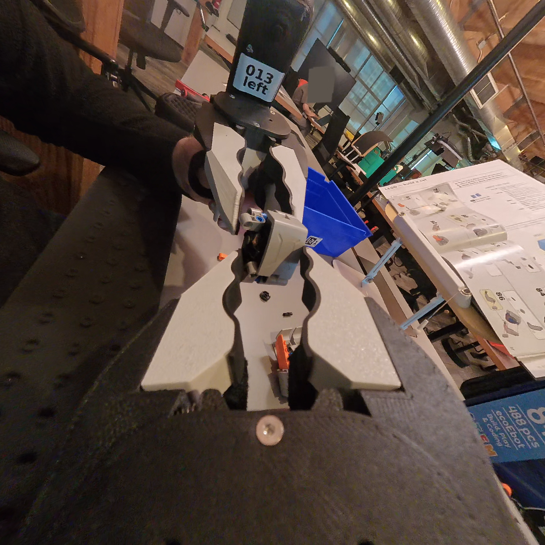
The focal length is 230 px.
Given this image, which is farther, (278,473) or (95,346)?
(95,346)

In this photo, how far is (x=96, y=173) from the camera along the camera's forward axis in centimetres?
64.8

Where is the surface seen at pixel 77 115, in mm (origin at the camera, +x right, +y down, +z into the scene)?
(-239, -191, 279)

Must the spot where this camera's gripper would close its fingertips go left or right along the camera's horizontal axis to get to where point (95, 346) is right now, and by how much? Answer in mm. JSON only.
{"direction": "left", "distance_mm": 134}

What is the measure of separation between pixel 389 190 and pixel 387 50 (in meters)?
6.795

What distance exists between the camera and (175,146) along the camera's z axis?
0.281 m

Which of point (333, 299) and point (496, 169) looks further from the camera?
point (496, 169)

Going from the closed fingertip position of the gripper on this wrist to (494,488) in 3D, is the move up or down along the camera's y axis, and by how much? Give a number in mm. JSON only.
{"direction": "down", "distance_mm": 57}

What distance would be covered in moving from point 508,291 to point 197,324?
0.444 m

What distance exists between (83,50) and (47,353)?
0.509 meters

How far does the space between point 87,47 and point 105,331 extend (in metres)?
0.496

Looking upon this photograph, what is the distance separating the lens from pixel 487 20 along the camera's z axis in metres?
3.664

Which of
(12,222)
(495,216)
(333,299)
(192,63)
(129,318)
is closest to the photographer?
(333,299)

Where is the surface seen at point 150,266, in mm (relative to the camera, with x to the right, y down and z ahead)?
(-129, -7, 241)

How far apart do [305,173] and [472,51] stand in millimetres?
6770

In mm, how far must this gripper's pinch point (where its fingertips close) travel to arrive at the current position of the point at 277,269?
16

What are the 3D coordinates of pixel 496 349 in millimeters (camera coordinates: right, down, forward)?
(1343, 460, 1371)

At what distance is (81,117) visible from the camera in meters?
0.280

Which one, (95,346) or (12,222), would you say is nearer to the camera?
(95,346)

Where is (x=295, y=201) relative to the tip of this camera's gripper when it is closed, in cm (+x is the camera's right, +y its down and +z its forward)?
(1.6, -3.7, 1.3)

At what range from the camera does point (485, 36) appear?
3.975m

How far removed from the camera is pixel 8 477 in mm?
118

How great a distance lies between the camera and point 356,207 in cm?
302.3

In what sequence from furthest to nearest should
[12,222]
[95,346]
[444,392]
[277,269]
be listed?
[12,222] > [95,346] > [277,269] > [444,392]

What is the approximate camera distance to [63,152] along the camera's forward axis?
538 millimetres

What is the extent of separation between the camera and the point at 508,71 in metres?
4.111

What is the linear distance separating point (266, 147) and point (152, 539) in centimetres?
23.4
